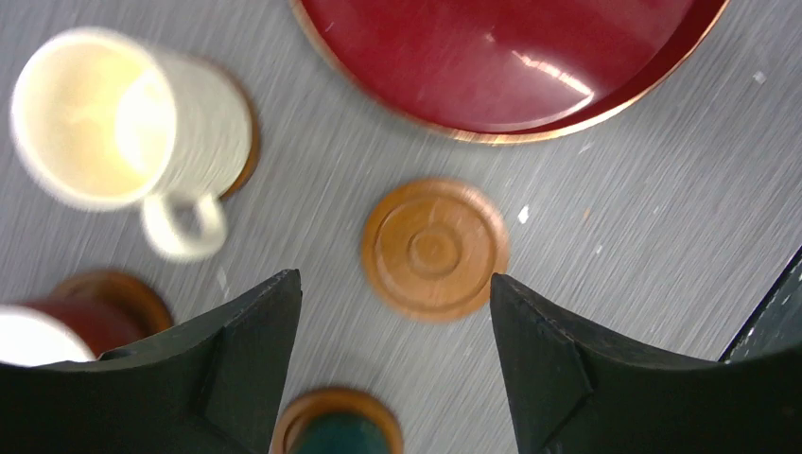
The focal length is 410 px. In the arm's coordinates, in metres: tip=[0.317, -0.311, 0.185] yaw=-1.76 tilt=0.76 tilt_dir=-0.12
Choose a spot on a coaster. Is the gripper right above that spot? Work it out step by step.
Coaster: pixel (435, 243)
Where the gripper would land: (410, 229)
Gap right in the picture ~ 0.019 m
Gap up in the picture ~ -0.011 m
Picture right, in the arm's axes = (cos(yaw), sin(yaw)) = (cos(-1.76), sin(-1.76)) = (-0.188, -0.982)
Picture up, in the arm's axes = (-sin(yaw), cos(yaw)) = (0.982, -0.188)
Move = gap right * picture right + gap up * picture up = 0.019 * (-0.188, -0.982) + (-0.011) * (0.982, -0.188) = (-0.014, -0.017) m
Target = tip + move = (0.317, -0.311) + (-0.014, -0.017) = (0.303, -0.328) m
Length of the move = sqrt((-0.014)**2 + (-0.017)**2) = 0.022 m
Lined up (within 0.02 m)? 0.022 >= 0.02, so no
